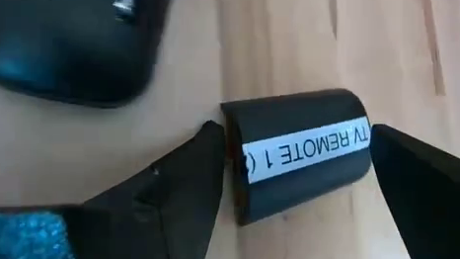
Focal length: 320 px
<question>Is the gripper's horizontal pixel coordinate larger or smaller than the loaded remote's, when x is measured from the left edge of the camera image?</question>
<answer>larger</answer>
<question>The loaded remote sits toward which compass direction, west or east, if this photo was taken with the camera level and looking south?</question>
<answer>east</answer>
